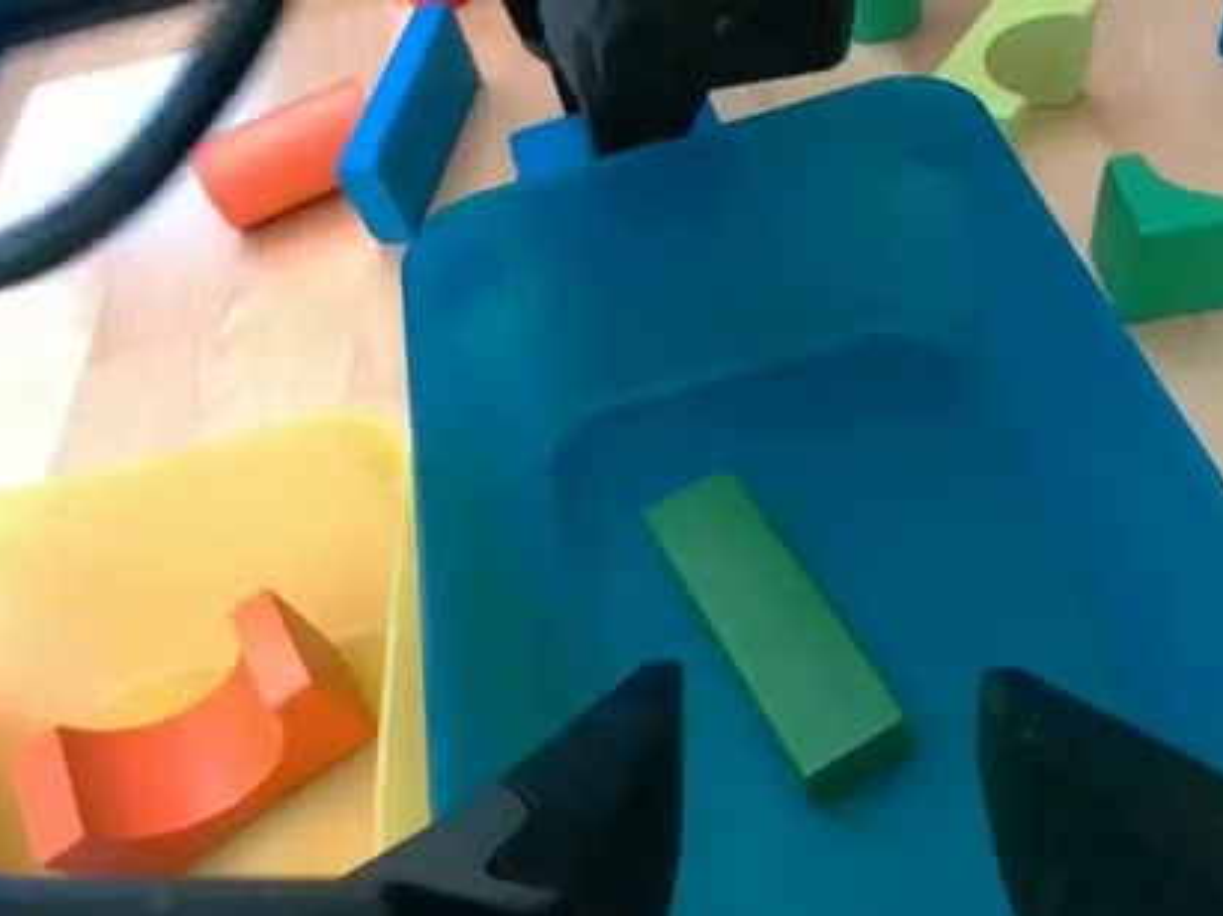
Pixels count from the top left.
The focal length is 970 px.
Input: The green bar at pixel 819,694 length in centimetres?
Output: Looks like 7.4 cm.
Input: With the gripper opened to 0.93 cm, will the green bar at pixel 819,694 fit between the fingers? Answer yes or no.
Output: no
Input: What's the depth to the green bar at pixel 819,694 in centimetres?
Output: Depth: 18.9 cm.
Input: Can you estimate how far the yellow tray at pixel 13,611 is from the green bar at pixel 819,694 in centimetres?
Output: Around 17.3 cm, point to point.
